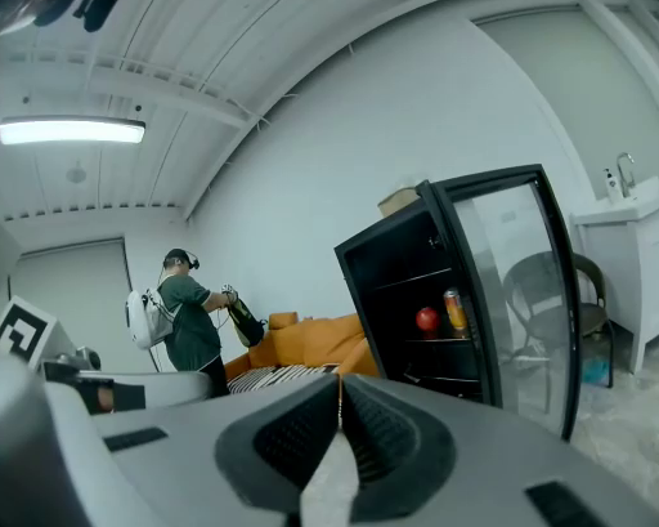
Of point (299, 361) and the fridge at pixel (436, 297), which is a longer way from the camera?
point (299, 361)
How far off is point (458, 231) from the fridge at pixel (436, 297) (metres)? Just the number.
0.348
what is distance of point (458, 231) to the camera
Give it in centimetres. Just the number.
29.6
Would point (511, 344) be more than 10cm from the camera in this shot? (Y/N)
Y.
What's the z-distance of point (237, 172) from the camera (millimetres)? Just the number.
2009
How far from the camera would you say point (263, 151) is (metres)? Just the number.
1.774
